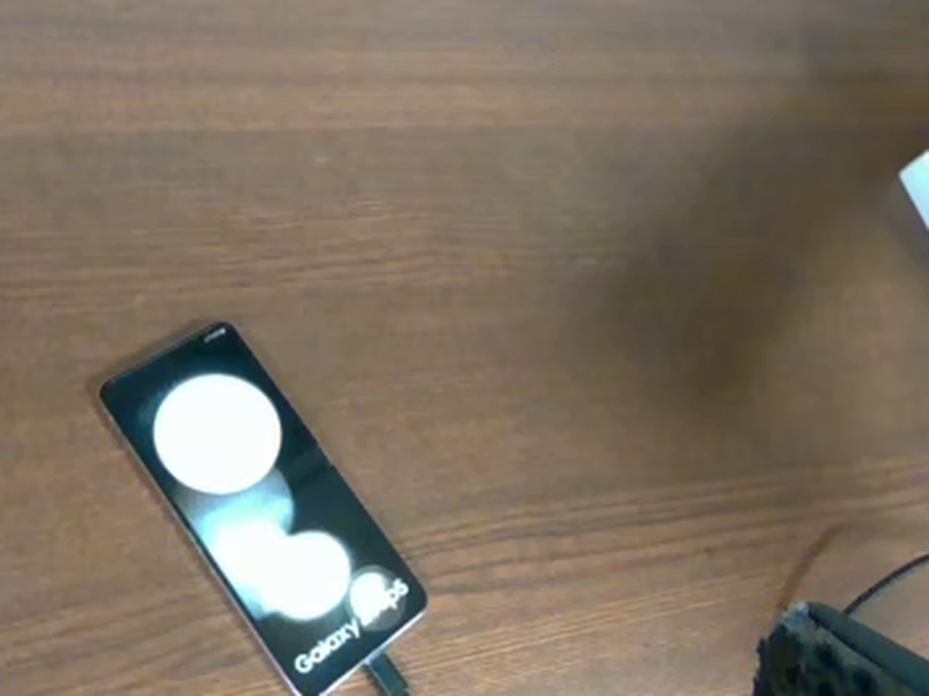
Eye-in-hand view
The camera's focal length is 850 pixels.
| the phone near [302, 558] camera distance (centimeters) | 37 |
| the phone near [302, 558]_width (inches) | 3 |
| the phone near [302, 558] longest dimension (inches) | 6 |
